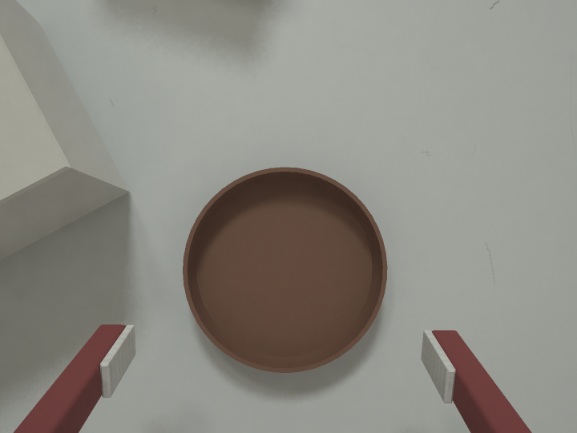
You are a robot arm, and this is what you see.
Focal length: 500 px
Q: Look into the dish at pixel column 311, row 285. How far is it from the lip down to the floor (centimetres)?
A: 1.1
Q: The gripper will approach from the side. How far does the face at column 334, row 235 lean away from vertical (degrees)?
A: 90
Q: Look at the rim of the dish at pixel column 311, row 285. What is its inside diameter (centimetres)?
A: 6.7
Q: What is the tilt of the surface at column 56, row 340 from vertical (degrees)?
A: 90
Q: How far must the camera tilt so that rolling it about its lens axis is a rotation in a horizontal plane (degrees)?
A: 4
